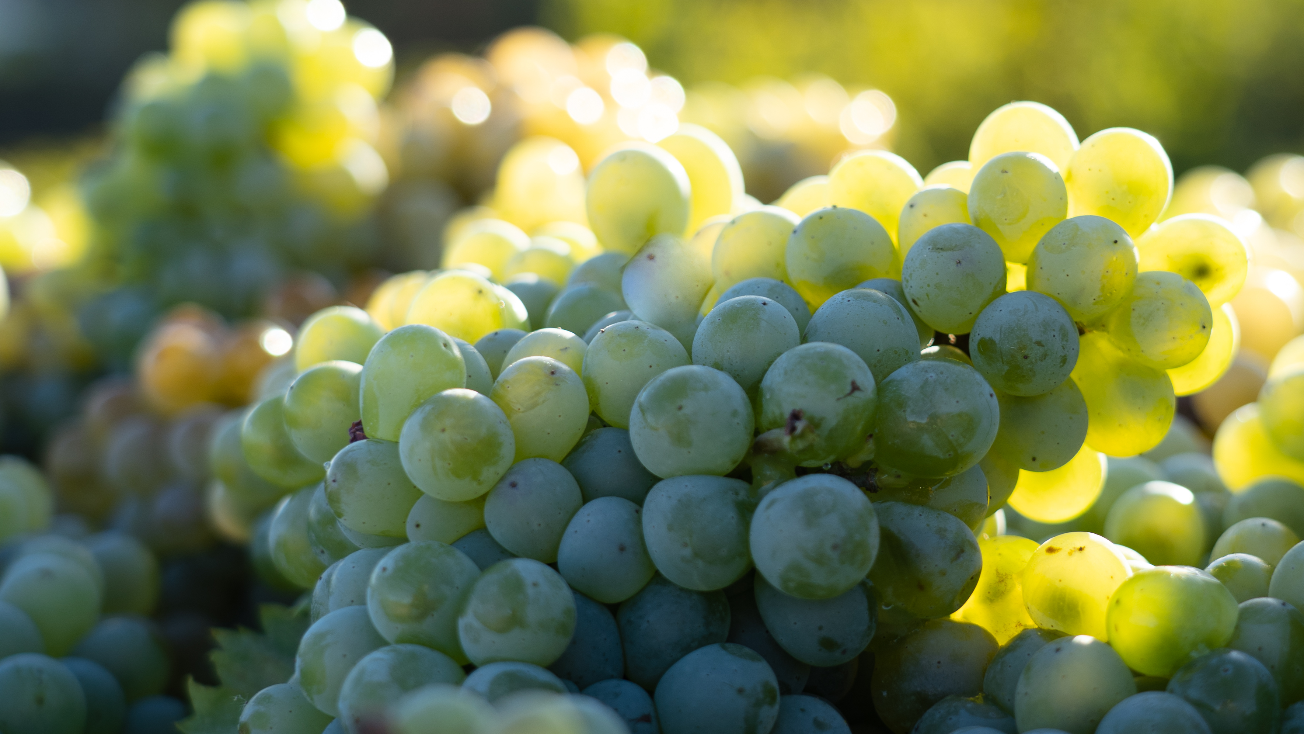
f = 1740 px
Confirm or deny: the green grape seen at (x=1168, y=618) is wider than 0.6 cm. Format: JSON

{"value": true}

What depth does the camera see the green grape seen at (x=1168, y=618) at (centimeters)? Roughly is fine. Format: JSON

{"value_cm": 21}

